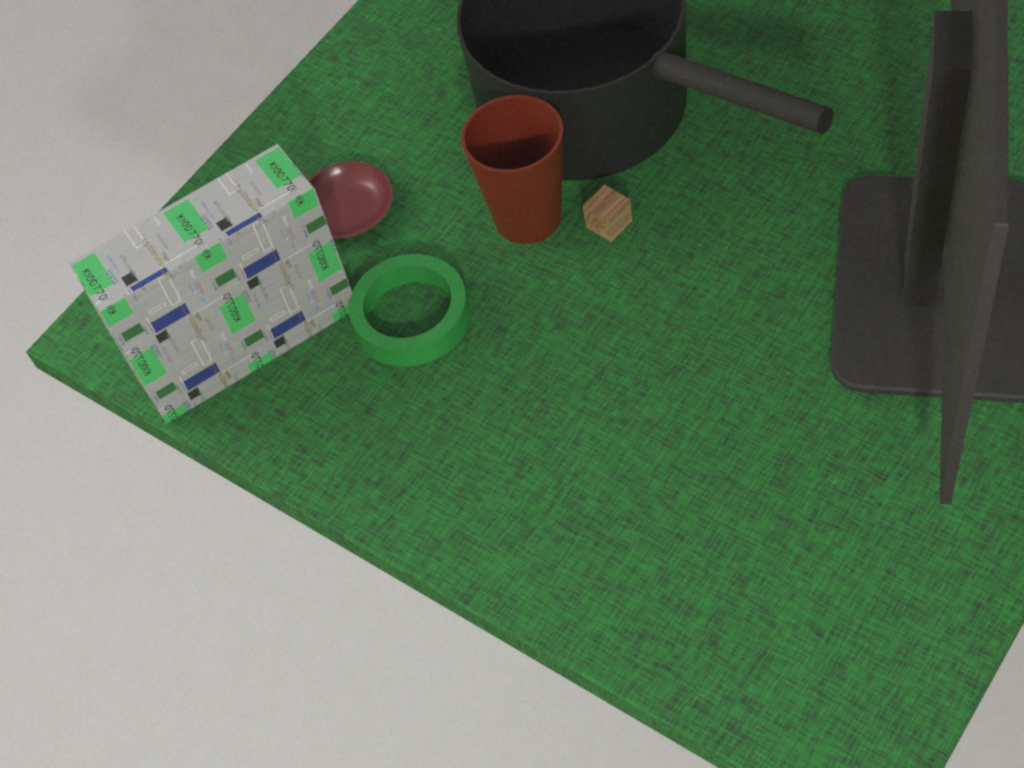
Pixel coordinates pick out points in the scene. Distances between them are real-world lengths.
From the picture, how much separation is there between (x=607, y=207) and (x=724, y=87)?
14.6 cm

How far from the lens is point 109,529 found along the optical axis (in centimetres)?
219.5

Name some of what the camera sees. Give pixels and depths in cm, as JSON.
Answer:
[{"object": "cube", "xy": [607, 213], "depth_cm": 134.9}]

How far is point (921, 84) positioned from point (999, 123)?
0.563m

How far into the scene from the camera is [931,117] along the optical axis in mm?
1097

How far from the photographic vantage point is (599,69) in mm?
1478

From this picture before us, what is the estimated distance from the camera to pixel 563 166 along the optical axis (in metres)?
1.397

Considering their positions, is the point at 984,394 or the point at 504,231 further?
the point at 504,231

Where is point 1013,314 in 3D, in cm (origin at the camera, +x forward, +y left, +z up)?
(126.2, -40.2, 5.6)

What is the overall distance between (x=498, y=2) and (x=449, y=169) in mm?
162

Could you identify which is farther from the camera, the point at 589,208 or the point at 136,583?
the point at 136,583

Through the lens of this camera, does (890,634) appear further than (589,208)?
No

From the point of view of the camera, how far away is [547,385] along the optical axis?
1.296 meters

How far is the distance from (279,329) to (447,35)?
0.385 metres

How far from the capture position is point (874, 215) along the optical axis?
1.335 meters

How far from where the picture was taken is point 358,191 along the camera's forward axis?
143.4cm

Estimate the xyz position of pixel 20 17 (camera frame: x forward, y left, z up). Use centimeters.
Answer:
(281.0, 87.7, 65.4)

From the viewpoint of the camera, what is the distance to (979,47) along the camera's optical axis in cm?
101.8
